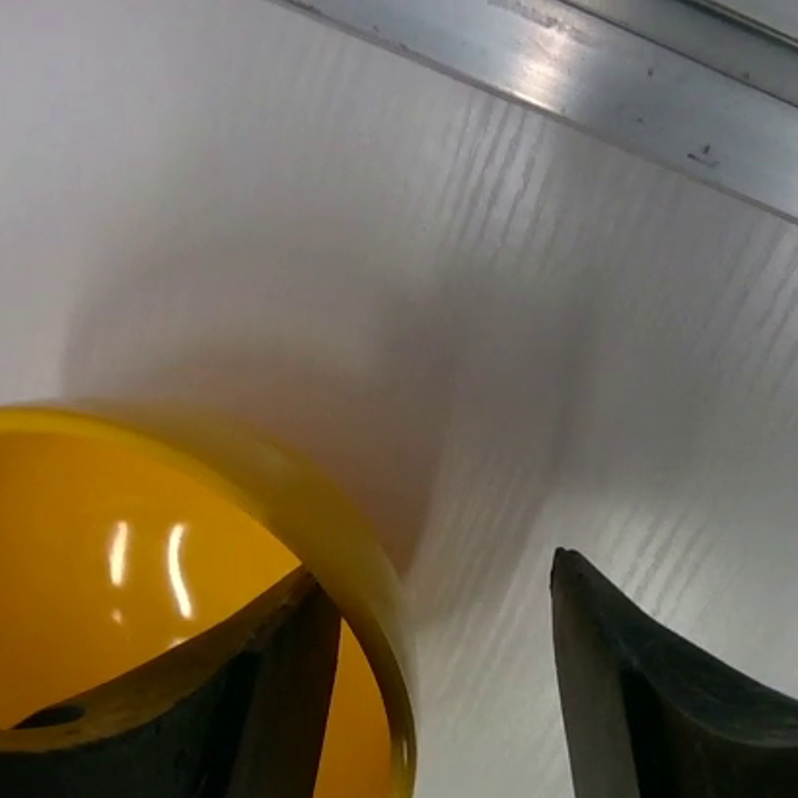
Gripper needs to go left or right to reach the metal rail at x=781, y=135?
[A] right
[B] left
[A] right
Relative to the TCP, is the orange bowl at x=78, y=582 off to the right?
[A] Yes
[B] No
[B] No
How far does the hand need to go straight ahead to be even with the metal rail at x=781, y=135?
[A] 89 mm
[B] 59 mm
[B] 59 mm
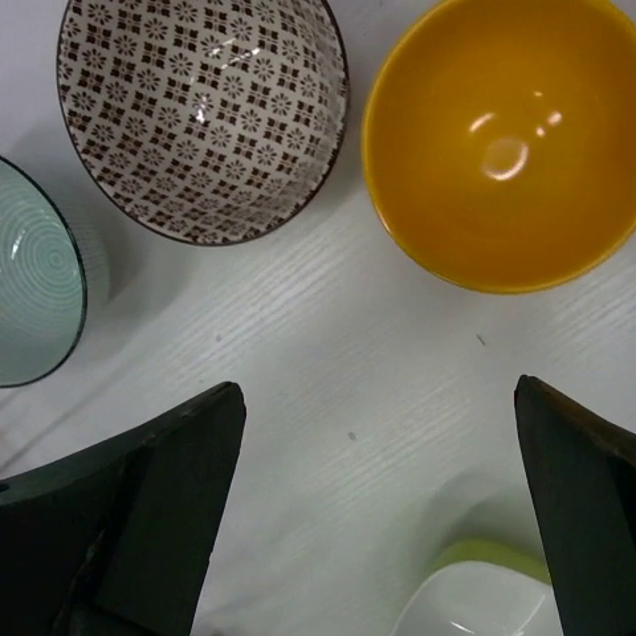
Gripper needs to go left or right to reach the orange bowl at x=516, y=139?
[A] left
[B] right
[B] right
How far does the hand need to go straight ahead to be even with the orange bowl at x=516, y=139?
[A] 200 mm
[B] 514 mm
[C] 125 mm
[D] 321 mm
[C] 125 mm
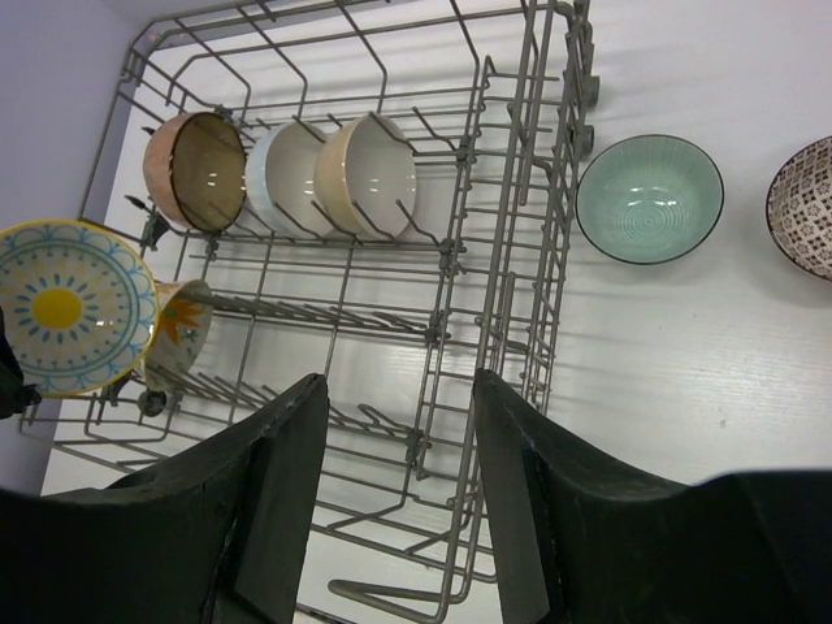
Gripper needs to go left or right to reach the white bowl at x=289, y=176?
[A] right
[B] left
[B] left
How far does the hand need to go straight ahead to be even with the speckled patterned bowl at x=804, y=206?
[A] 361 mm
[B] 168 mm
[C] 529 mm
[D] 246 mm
[D] 246 mm
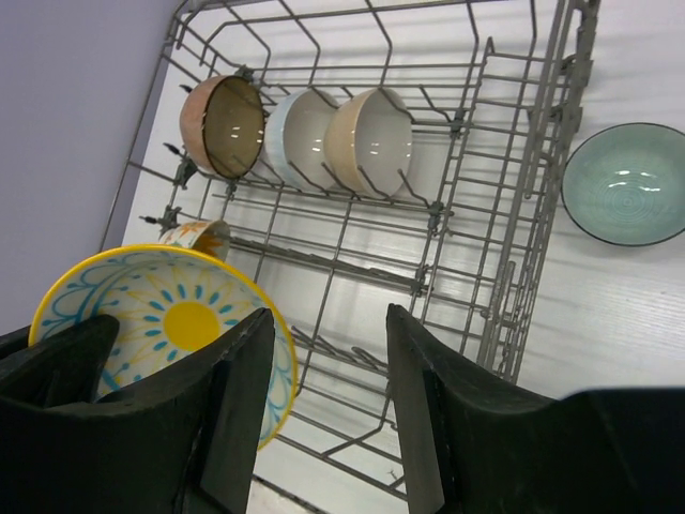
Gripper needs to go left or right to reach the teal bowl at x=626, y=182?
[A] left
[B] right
[B] right
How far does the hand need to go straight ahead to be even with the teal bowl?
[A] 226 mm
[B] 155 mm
[A] 226 mm
